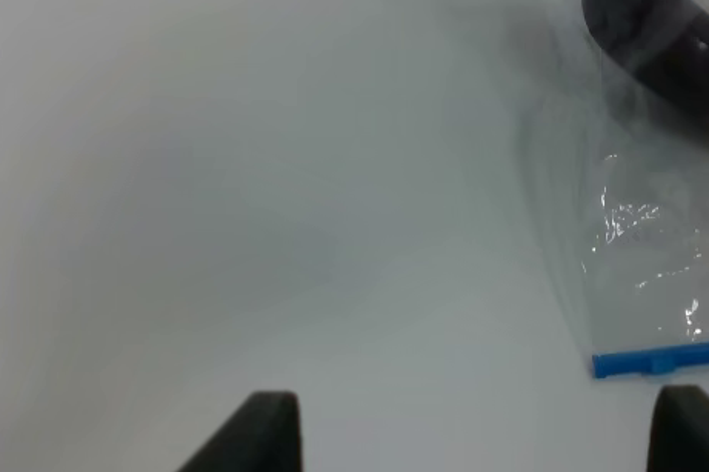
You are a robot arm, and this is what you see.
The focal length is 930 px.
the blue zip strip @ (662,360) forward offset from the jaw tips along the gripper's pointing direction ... 19.5 centimeters
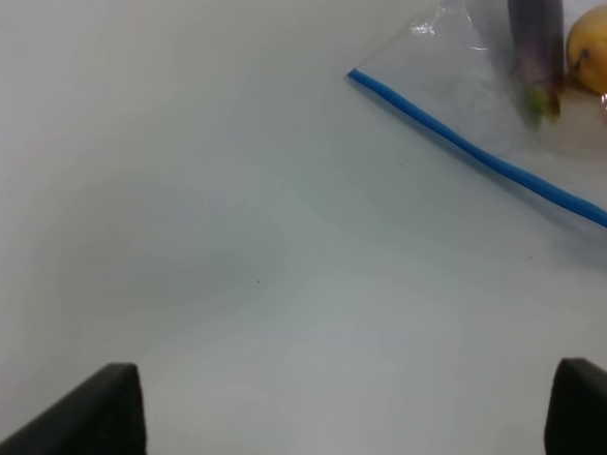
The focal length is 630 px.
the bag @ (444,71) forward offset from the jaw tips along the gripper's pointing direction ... 35.6 centimeters
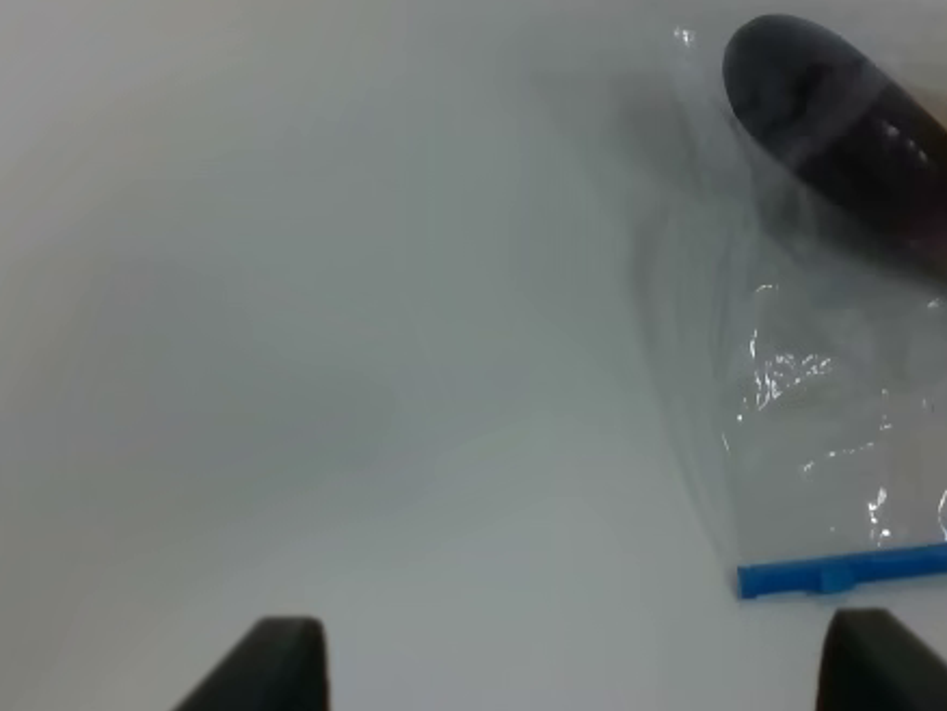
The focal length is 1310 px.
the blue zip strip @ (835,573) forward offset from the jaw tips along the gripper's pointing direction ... 19.5 centimeters
